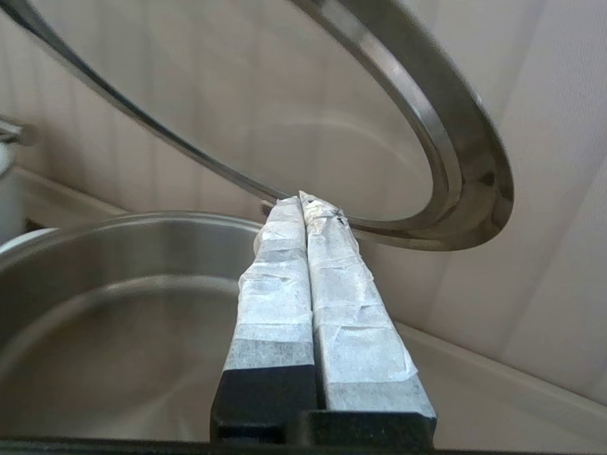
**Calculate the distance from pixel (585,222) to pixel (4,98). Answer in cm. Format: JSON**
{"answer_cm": 80.3}

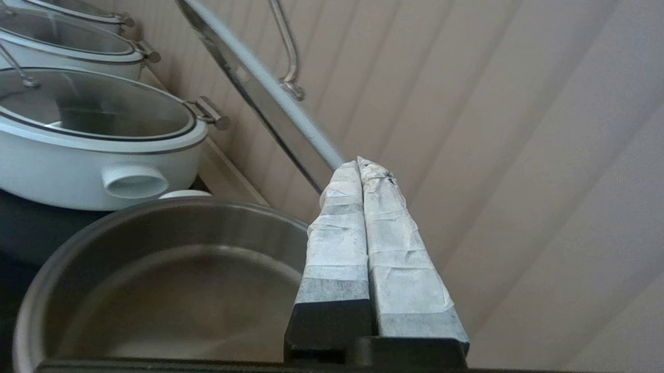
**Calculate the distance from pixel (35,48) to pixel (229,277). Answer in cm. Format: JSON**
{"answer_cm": 69.4}

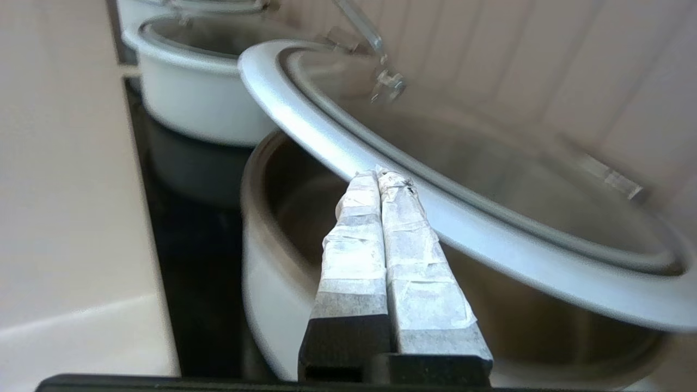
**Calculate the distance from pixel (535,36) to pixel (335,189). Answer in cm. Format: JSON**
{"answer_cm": 31.0}

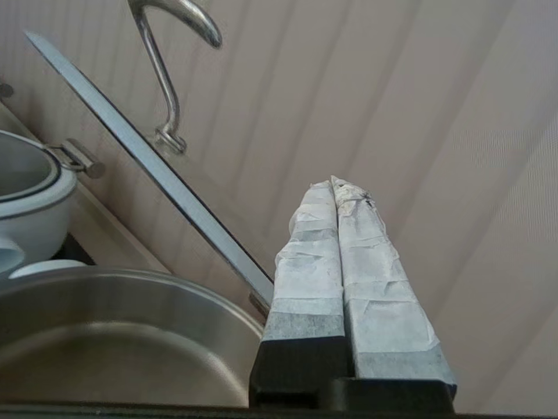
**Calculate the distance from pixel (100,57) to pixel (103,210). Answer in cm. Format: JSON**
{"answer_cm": 29.1}

